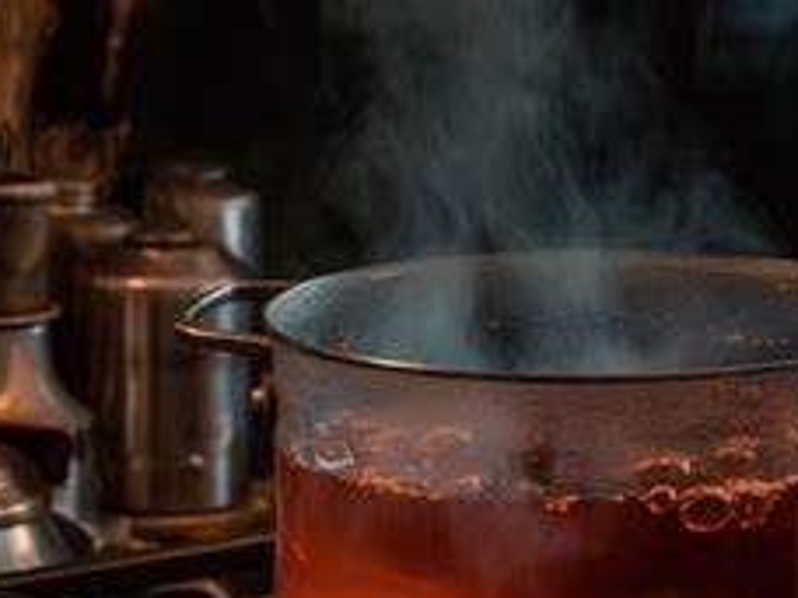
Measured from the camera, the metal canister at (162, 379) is 86.8in away.
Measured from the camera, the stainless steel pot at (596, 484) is 64.7in away.
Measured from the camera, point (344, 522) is 65.9in away.
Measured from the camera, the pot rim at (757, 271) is 72.0in away.
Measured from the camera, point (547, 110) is 95.0in away.
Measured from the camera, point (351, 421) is 65.8in away.
